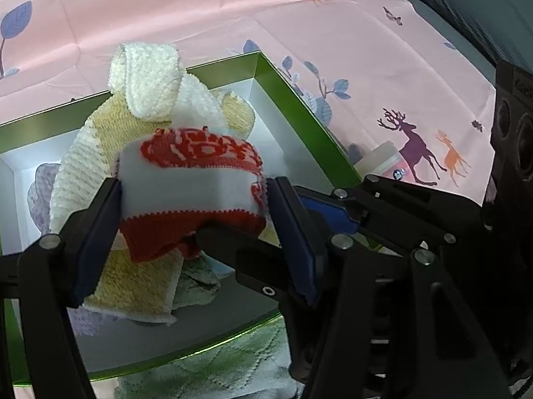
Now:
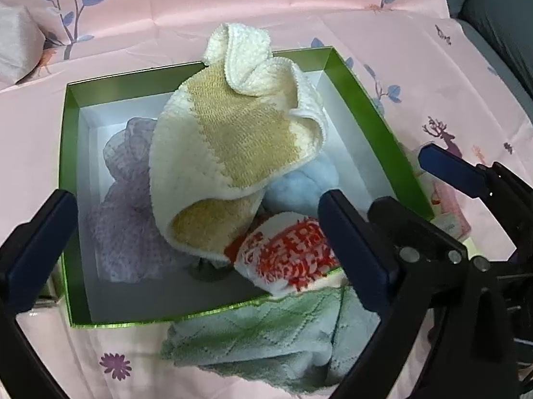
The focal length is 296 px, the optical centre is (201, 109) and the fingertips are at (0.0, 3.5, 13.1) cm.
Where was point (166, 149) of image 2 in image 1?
[65, 196]
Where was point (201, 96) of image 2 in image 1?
[108, 129]
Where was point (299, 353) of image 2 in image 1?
[257, 392]
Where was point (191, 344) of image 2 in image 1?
[139, 391]
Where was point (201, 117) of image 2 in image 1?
[108, 153]
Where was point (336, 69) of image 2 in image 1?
[266, 75]
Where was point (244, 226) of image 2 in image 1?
[162, 276]
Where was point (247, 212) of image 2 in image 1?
[161, 260]
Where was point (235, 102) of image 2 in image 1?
[144, 132]
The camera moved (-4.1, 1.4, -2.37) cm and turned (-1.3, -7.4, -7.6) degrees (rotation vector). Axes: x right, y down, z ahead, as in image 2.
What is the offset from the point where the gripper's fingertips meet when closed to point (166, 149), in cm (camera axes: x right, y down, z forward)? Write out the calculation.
Match in image 1: (65, 196)
Lens distortion: too large to triangulate
Depth ≈ 17.8 cm
Right of the camera = (x − centre x) × depth ÷ focal length = (166 − 201) × 17.8 ÷ 296 = -2.1 cm
Down from the camera = (y − centre y) × depth ÷ focal length = (149 − 109) × 17.8 ÷ 296 = 2.4 cm
From the fingertips = (right, down, depth) − fingertips = (-2.1, 2.4, 17.8) − (0.0, 3.5, 13.1) = (-2.1, -1.1, 4.7) cm
Between the fingers? no
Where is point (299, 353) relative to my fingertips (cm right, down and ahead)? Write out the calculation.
Match in image 1: (257, 392)
Lens distortion: too large to triangulate
Depth ≈ 14.7 cm
Right of the camera ≈ 6.9 cm
Down from the camera ≈ 17.3 cm
From the fingertips = (right, down, depth) − fingertips = (6.9, 17.3, 14.7) − (0.0, 3.5, 13.1) = (6.9, 13.8, 1.6) cm
Between the fingers? no
